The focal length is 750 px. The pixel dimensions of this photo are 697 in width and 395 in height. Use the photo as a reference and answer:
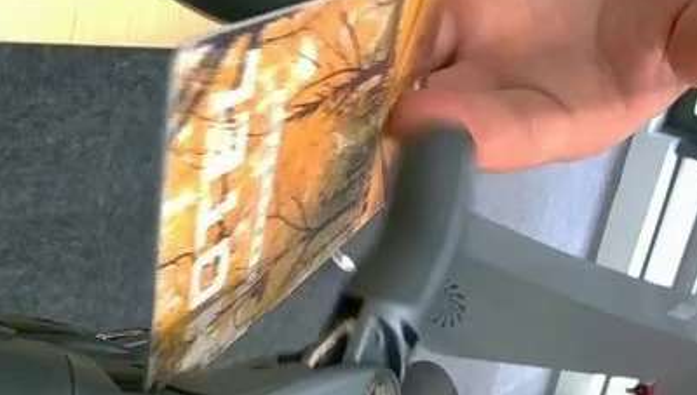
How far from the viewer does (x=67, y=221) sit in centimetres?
131.6

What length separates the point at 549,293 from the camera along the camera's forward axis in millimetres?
1198

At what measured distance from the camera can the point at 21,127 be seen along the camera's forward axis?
1.175 metres

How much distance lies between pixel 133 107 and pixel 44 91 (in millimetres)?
174

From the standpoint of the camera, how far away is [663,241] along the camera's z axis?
3621 millimetres

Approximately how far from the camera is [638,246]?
11.134 feet

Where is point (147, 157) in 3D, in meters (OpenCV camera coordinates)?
(-0.378, -0.076, 1.384)

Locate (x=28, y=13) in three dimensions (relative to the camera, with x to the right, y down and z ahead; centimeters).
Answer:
(-15.0, -8.6, 33.6)

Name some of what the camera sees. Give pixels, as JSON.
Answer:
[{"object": "card", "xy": [290, 160]}]

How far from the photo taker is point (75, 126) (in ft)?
4.088

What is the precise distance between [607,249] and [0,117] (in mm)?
2869

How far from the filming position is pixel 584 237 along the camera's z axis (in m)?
3.304

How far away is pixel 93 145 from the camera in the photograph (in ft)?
4.219

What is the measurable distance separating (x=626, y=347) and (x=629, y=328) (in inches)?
1.16
